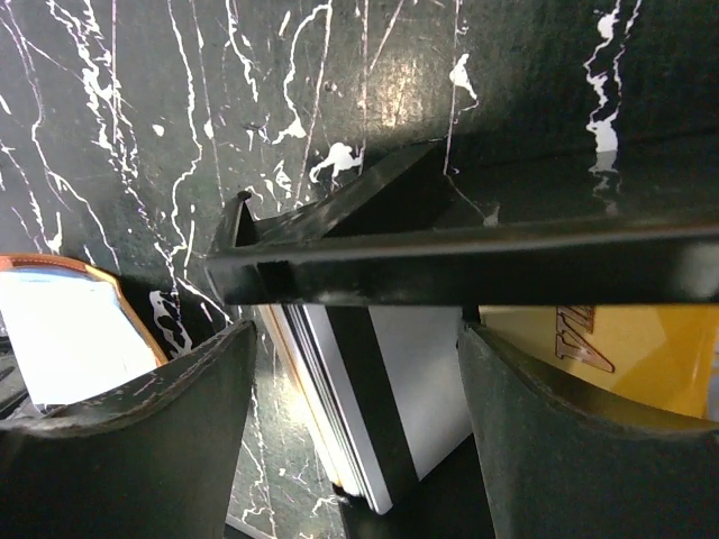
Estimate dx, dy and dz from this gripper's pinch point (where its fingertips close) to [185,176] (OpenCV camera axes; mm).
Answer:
(-72, -60, 33)

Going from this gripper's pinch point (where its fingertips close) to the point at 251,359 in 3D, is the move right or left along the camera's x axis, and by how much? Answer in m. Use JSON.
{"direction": "left", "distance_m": 0.033}

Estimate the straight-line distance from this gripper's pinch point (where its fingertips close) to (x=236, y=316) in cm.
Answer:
8.6

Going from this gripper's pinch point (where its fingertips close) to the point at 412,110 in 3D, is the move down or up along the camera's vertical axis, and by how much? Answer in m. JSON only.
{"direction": "up", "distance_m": 0.068}

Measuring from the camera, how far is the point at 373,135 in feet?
0.453

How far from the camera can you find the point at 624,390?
106mm

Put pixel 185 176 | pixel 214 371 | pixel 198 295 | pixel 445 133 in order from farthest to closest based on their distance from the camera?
pixel 198 295
pixel 185 176
pixel 445 133
pixel 214 371

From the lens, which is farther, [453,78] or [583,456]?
[453,78]

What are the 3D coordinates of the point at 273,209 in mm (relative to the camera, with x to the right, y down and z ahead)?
(-35, -25, 169)

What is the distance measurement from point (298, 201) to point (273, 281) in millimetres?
92

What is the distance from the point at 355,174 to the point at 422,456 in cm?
9.5

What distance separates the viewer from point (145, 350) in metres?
0.221

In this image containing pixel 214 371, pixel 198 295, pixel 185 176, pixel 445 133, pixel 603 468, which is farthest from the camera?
pixel 198 295

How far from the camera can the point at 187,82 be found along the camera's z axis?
159 mm

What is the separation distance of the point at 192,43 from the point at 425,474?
16.6cm

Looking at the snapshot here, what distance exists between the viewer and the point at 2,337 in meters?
0.275

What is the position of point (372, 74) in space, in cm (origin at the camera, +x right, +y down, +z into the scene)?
(0.2, -5.9, 12.9)

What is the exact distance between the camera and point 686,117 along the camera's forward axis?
4.02 inches

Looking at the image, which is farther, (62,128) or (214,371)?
(62,128)

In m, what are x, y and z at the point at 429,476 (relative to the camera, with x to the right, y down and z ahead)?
(0.022, 0.067, 0.144)

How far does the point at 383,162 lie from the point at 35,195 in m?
0.216

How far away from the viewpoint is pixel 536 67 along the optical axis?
0.110 m

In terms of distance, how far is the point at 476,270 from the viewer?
57mm

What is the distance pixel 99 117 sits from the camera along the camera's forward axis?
0.187 meters

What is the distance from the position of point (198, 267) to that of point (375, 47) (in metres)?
0.131

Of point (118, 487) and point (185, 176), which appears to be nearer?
point (118, 487)

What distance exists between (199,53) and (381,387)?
128mm
